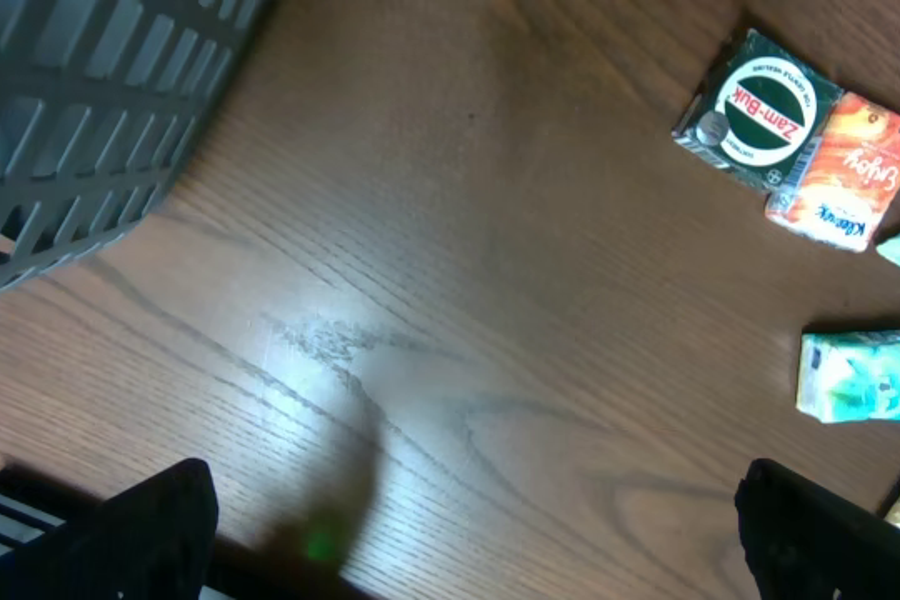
depth of the packet @ <874, 372>
A rough figure will do. Use a full sentence. -> From the viewpoint of this photo, the packet @ <874, 372> is 318 millimetres away.
For the next grasp on the packet @ <874, 372>, shift left or shift right? Use a full sentence. -> The packet @ <874, 372> is positioned to the gripper's right.
Tell me how the hand must move, in its own frame, to be at the green Zam-Buk box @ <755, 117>. A rough figure will do. Use a full sentence. -> The fingertips will meet the green Zam-Buk box after a gripper-frame move of 152 millimetres right, 34 millimetres up and 233 millimetres forward.
